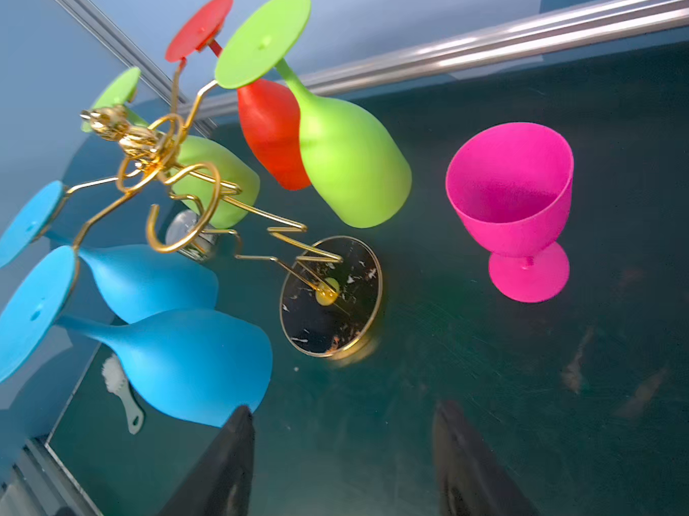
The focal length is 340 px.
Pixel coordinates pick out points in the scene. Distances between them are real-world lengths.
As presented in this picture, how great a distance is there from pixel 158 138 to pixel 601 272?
404mm

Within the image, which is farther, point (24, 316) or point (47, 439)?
point (47, 439)

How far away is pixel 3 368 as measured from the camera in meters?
0.179

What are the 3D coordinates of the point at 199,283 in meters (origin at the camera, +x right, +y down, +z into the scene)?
(-0.151, 0.022, 0.359)

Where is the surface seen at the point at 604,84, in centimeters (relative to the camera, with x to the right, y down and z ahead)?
(31.5, -19.8, 40.6)

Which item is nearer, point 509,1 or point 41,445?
point 509,1

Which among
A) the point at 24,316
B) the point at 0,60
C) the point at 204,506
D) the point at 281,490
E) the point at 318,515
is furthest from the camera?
the point at 0,60

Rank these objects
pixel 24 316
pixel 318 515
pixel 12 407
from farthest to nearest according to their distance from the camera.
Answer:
pixel 12 407 → pixel 318 515 → pixel 24 316

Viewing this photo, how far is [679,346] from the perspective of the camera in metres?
0.293

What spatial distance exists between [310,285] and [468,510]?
1.250 ft

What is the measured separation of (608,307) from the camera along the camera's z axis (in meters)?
0.325

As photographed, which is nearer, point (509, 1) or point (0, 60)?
point (509, 1)

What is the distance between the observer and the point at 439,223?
0.442 metres

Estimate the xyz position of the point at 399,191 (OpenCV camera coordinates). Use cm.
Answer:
(4.8, -5.6, 29.8)

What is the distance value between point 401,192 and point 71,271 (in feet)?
0.782

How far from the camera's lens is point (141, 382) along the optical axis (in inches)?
9.70

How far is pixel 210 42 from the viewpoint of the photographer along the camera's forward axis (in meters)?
0.255

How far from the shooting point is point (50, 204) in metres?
0.261

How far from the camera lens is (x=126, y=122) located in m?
0.225

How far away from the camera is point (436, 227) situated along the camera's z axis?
1.450ft

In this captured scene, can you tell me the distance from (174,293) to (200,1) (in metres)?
0.500

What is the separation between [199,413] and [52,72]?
73.1cm

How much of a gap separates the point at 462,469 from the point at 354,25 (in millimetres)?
570
